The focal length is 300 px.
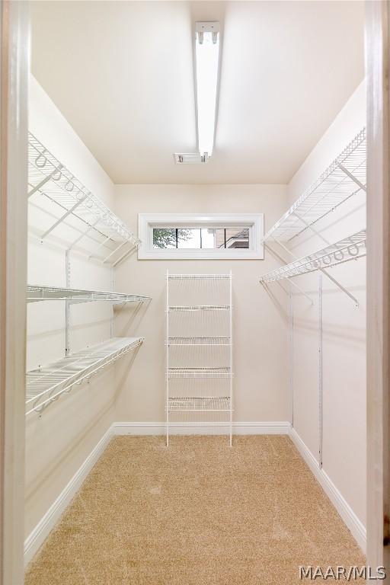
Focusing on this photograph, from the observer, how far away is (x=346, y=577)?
1403 mm

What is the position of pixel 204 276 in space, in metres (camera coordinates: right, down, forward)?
(0.09, -0.15, 2.92)

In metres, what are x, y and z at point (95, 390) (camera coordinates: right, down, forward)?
(-0.81, 0.79, 2.45)

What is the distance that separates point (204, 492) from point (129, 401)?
3.94 ft

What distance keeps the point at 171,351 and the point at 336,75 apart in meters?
2.39

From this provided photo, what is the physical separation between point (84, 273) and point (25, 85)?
1.74 metres

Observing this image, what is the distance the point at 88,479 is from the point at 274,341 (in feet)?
6.33

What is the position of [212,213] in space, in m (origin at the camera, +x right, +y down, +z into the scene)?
(0.18, -0.77, 2.96)

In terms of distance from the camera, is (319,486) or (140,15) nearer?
(140,15)

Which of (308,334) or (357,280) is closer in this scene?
(357,280)

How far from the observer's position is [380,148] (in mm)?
522

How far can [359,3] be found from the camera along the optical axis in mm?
1119

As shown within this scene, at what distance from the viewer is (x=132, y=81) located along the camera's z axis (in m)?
1.54

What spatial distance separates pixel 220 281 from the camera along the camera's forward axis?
2977 mm

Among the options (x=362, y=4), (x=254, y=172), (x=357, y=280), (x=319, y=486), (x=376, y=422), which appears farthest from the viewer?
(x=254, y=172)

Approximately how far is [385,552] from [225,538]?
1.42m

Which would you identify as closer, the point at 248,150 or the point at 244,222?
the point at 248,150

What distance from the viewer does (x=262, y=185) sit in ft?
9.73

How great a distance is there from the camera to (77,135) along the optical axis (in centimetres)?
205

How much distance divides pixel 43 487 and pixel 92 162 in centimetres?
220

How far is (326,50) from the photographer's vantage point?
4.42 feet

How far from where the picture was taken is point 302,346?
2562 mm

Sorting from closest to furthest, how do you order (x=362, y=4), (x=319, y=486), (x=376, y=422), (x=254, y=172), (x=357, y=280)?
1. (x=376, y=422)
2. (x=362, y=4)
3. (x=357, y=280)
4. (x=319, y=486)
5. (x=254, y=172)
